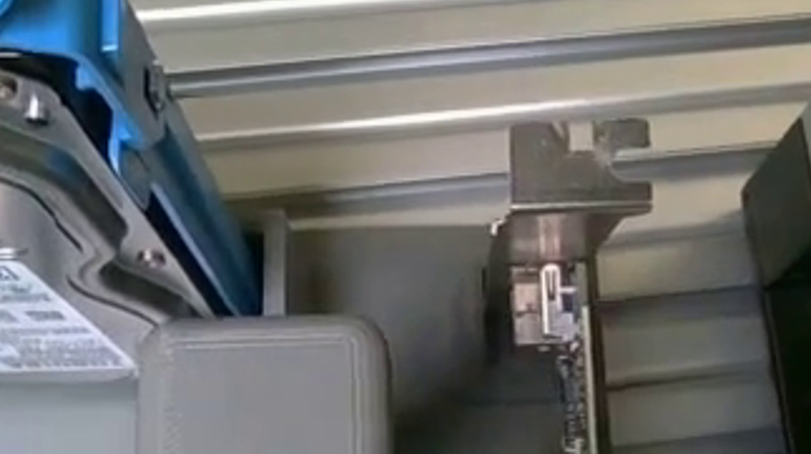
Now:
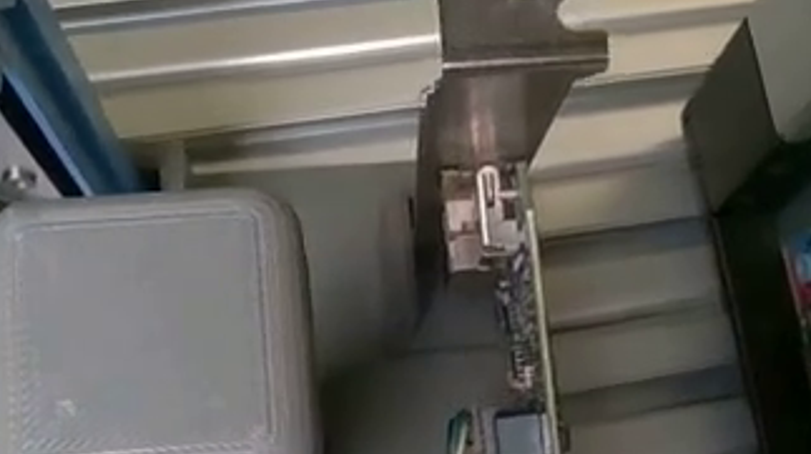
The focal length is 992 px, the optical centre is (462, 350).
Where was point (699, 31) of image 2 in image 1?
[762, 109]
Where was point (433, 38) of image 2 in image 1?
[509, 111]
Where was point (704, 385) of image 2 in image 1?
[747, 445]
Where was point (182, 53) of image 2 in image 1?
[285, 116]
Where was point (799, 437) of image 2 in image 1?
out of view
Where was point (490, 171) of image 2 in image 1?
[553, 269]
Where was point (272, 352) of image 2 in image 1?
out of view
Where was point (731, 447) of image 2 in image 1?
out of view
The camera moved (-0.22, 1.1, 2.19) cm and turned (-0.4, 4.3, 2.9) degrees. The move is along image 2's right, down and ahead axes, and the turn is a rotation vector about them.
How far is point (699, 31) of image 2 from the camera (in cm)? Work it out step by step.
In image 1: (762, 109)
Lens distortion: small
With the camera's turn undone = (762, 109) rotated by (0.4, -4.3, -2.9) degrees = (670, 94)
Shift in y = 94 - 31 = 63 px
Pixels from centre = 94 - 350 = -256 px
Depth = (focal length * move down - pixels from centre * move ahead) / shift = (992 * 1.1 - (-256) * 2.19) / 63 = (1091.2 - (-560.64)) / 63 = 1651.84 / 63 = 26.2 cm
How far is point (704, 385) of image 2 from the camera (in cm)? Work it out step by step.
In image 1: (747, 445)
Lens distortion: small
With the camera's turn undone = (747, 445) rotated by (0.4, -4.3, -2.9) degrees = (672, 424)
Shift in y = 424 - 385 = 39 px
Pixels from centre = 424 - 350 = 74 px
Depth = (focal length * move down - pixels from centre * move ahead) / shift = (992 * 1.1 - 74 * 2.19) / 39 = (1091.2 - 162.06) / 39 = 929.14 / 39 = 23.8 cm
